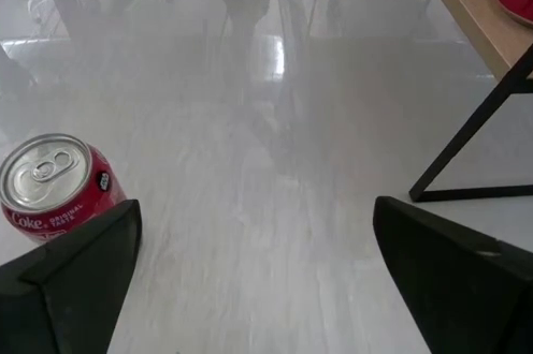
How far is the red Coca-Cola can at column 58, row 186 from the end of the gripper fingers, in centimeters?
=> 13.6 cm.
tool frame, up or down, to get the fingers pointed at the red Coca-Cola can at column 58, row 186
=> Down.
